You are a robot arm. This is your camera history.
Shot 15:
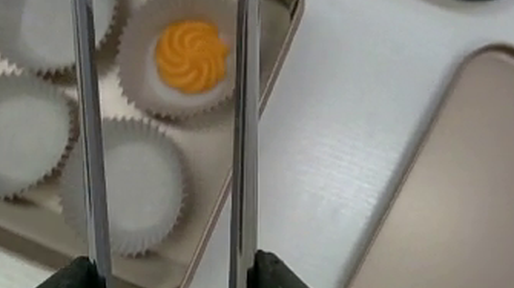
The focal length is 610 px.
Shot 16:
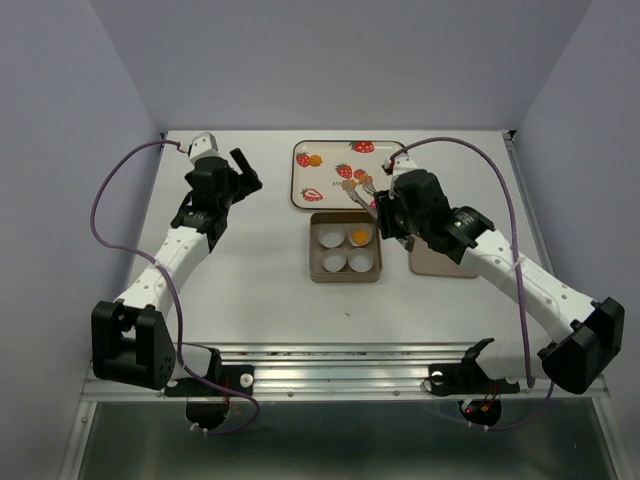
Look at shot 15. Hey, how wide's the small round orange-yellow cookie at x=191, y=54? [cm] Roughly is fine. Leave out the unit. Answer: 4
